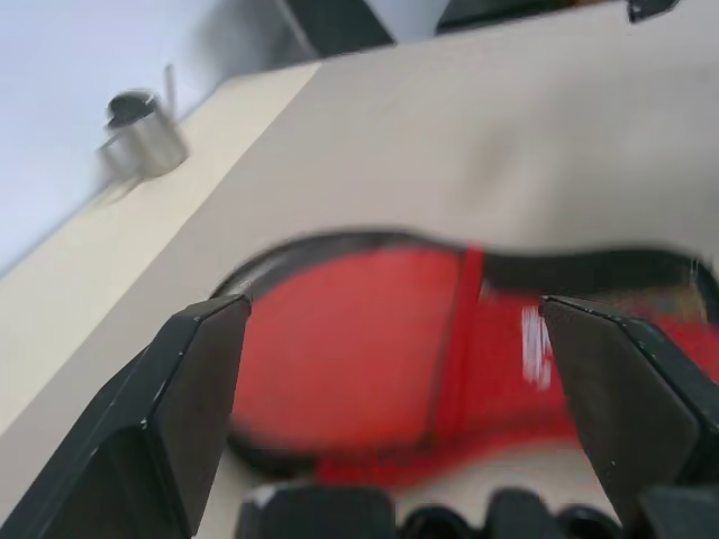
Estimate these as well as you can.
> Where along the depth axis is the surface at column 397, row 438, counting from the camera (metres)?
0.191
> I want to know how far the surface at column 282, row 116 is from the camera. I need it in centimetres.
56.7
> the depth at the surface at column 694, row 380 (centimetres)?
6.5
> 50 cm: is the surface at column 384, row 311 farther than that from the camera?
no
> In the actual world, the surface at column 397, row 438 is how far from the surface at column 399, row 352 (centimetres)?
4.8
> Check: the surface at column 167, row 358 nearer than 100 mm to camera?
yes
